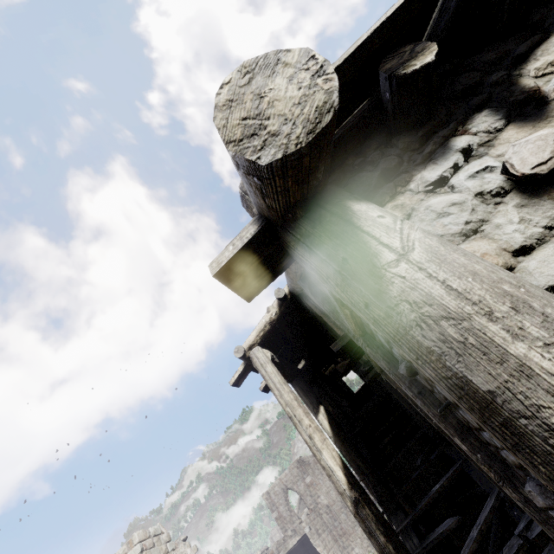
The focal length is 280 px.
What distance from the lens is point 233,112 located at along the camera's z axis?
1193mm

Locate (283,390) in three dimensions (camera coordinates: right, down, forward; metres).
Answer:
(0.15, 2.63, 6.39)

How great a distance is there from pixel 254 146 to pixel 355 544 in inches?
1506

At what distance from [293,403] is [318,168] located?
5.87 m

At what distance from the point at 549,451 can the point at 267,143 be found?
1415 mm

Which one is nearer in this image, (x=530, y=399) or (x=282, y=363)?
(x=530, y=399)

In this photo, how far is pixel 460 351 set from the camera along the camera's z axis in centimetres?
103

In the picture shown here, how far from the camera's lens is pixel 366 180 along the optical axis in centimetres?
179

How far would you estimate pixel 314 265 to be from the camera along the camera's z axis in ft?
5.41

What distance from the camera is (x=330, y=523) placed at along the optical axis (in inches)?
1131

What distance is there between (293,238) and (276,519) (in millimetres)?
39789

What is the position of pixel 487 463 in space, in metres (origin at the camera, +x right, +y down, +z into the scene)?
(1.97, 1.74, 2.58)

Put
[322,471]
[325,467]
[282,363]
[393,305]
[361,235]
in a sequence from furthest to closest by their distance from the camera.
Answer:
[322,471], [282,363], [325,467], [361,235], [393,305]

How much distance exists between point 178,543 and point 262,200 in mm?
22838

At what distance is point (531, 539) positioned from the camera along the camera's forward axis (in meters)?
3.43

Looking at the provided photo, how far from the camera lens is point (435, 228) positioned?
1.42 m

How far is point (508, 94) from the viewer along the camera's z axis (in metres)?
1.65

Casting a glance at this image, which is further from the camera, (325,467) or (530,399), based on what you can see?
(325,467)

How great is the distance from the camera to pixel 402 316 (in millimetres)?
1197

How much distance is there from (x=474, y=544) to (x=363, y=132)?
691 cm

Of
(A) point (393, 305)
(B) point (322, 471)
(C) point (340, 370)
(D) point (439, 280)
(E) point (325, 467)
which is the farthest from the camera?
(B) point (322, 471)

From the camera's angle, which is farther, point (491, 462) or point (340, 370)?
point (340, 370)

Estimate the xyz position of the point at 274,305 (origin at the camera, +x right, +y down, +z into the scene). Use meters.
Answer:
(-0.06, 0.77, 7.57)
